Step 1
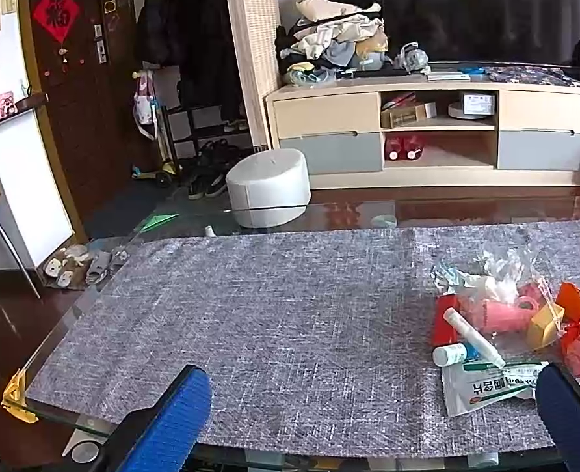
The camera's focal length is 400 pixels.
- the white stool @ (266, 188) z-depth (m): 1.42
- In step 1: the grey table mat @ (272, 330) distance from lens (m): 0.47
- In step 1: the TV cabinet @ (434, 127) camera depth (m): 1.60
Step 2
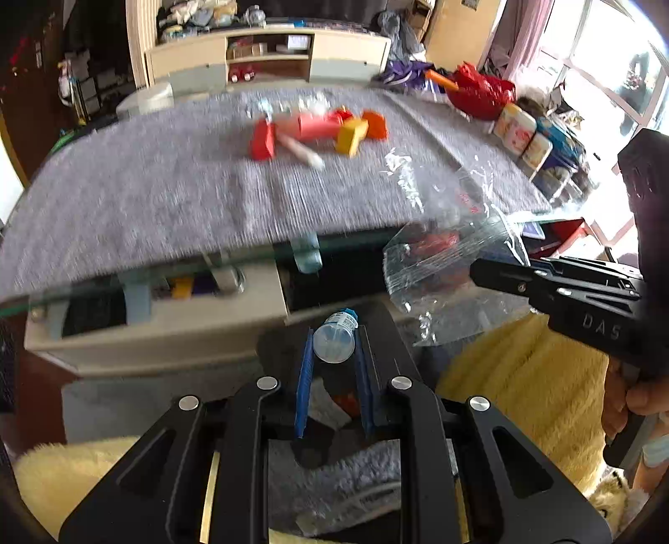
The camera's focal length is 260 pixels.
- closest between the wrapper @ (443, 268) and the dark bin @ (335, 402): wrapper
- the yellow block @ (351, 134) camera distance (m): 0.28
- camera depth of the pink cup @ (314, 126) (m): 0.29
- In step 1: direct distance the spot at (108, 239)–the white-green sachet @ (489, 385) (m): 1.87
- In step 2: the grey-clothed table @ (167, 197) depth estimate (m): 0.22
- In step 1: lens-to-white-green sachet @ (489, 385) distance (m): 0.31
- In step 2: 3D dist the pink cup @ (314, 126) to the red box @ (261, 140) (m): 0.07
